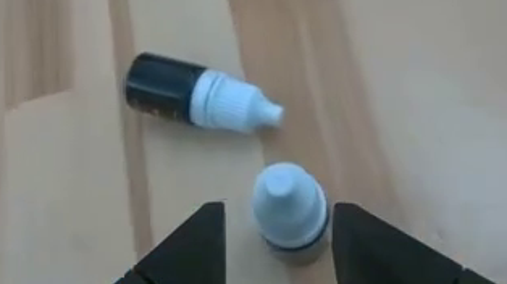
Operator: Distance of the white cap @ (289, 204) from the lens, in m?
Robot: 0.110
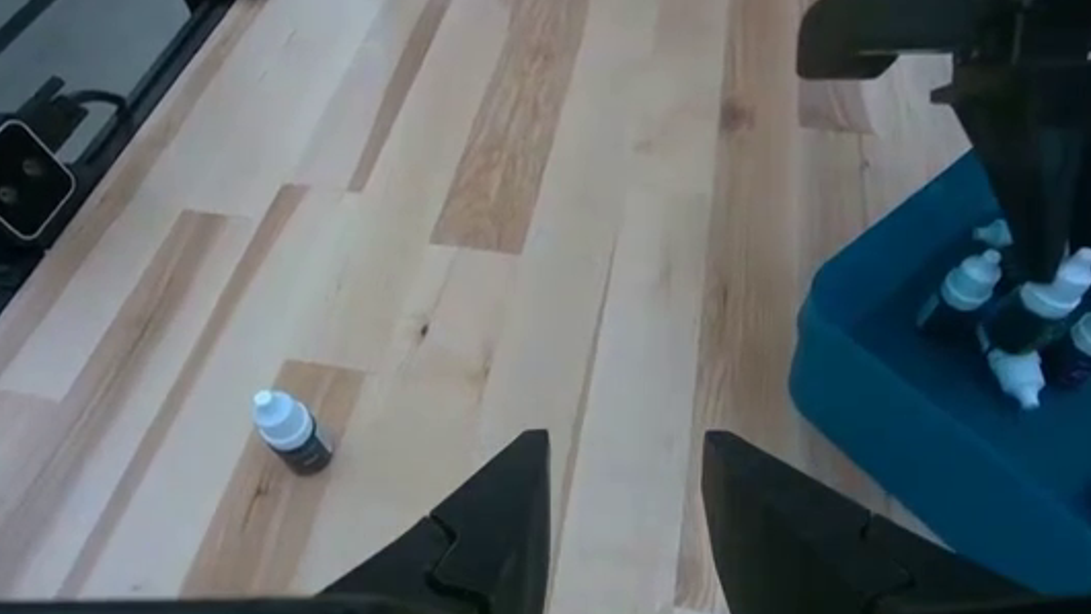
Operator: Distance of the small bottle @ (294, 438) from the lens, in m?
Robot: 0.242
